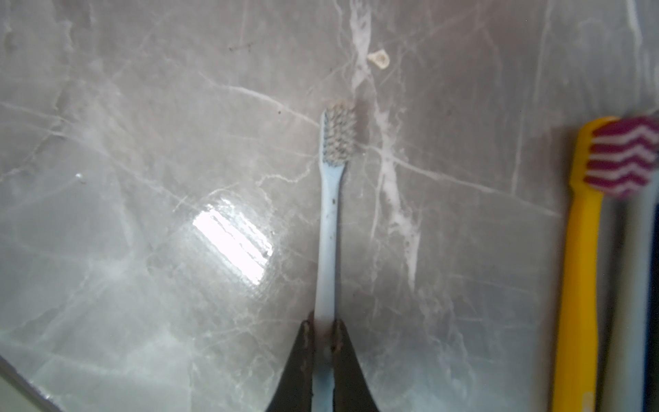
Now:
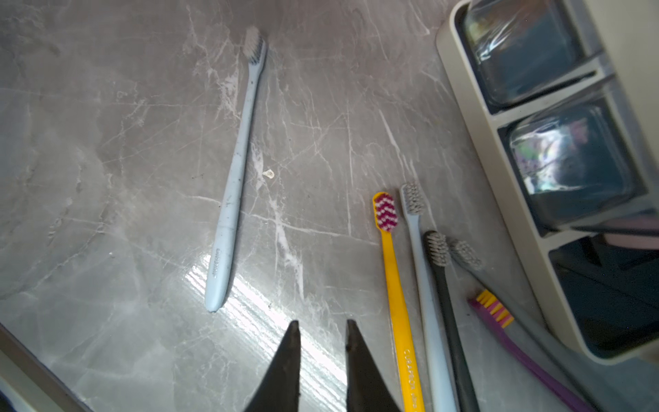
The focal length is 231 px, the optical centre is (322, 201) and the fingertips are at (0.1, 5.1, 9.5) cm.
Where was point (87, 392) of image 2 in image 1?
[54, 387]
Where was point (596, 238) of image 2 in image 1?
out of view
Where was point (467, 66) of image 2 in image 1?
out of view
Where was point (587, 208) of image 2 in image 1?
out of view
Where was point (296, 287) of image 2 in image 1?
[404, 271]
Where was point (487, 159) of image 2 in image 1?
out of view
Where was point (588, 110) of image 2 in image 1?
out of view
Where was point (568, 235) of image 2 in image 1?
out of view
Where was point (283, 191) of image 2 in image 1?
[403, 96]
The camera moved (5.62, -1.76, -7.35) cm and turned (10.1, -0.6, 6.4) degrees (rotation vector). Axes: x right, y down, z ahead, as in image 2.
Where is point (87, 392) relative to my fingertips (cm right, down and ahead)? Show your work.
In image 1: (54, 387)
Lens distortion: small
With the camera's turn undone = (54, 387) rotated by (-10.1, 0.6, -6.4) degrees = (36, 500)
Parallax in y = 500 - 392 = 108 px
Pixels from centre = 500 - 201 = 299 px
Depth = (focal length * move down - pixels from centre * move ahead) / parallax = (231 * (-1.76) - 299 * (-7.35)) / 108 = (-406.56 - (-2197.65)) / 108 = 1791.09 / 108 = 16.6 cm
Right of the camera ~ -16.9 cm
Down from the camera ~ 12.9 cm
From the fingertips = (right, down, depth) - fingertips = (-16.9, 12.9, 16.6) - (0.1, 5.1, 9.5) = (-17.0, 7.8, 7.1) cm
Between the fingers? no
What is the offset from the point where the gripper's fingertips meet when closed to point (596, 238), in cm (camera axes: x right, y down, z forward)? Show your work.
In image 1: out of view, so can't triangulate
Depth ~ 14.3 cm
Right of the camera = (x - centre x) * depth / focal length = (596 - 322) * 14.3 / 231 = 17.0 cm
Down from the camera = (y - centre y) * depth / focal length = (238 - 201) * 14.3 / 231 = 2.3 cm
From the fingertips = (right, down, depth) - fingertips = (17.0, 2.3, 14.3) - (0.1, 5.1, 9.5) = (16.9, -2.8, 4.8) cm
Between the fingers? no
